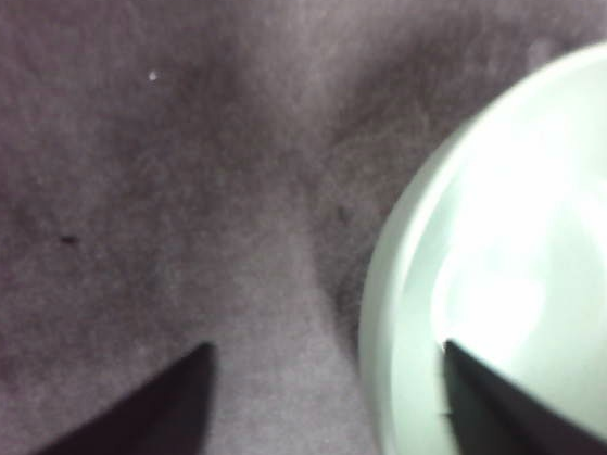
[INFO] est. distance the green bowl located at (538, 269) to pixel (303, 166): 8 centimetres
[INFO] less depth (the green bowl located at (538, 269) vs the counter located at (137, 138)): the counter
[INFO] pixel (191, 407) depth estimate: 10 centimetres
[INFO] straight-line distance pixel (79, 286) to the counter located at (137, 138): 4 centimetres
[INFO] sensor-to-pixel (446, 452) distance: 13 centimetres
